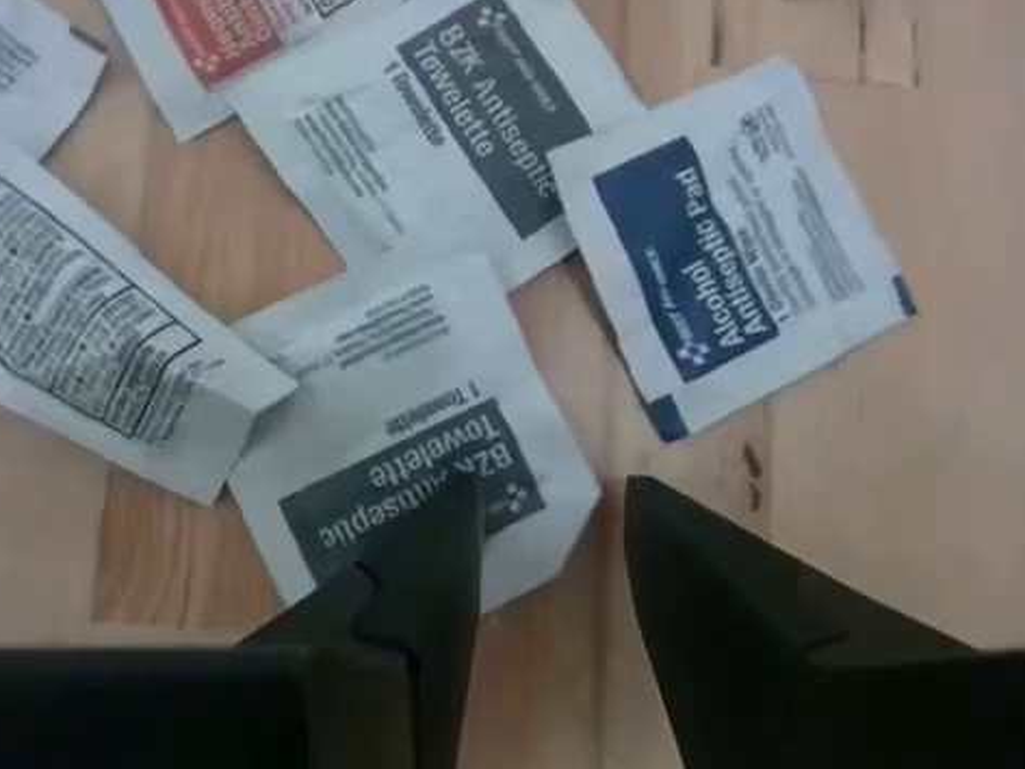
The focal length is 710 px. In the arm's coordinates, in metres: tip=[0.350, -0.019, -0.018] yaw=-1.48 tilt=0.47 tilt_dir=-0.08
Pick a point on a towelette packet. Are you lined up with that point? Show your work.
Towelette packet: pixel (406, 458)
Spot straight below the gripper: (555, 501)
Error right in the picture ≈ -0.024 m
Error up in the picture ≈ 0.006 m
Picture right, in the arm's axes = (cos(yaw), sin(yaw)) = (cos(-1.48), sin(-1.48)) = (0.091, -0.996)
Picture up, in the arm's axes = (-sin(yaw), cos(yaw)) = (0.996, 0.091)
Move = error right * picture right + error up * picture up = -0.024 * (0.091, -0.996) + 0.006 * (0.996, 0.091) = (0.004, 0.024) m
Target = tip + move = (0.350, -0.019) + (0.004, 0.024) = (0.354, 0.005) m
Distance to move = sqrt(0.004^2 + 0.024^2) = 0.024 m
Lined up (within 0.02 m)? 0.024 >= 0.02, so no
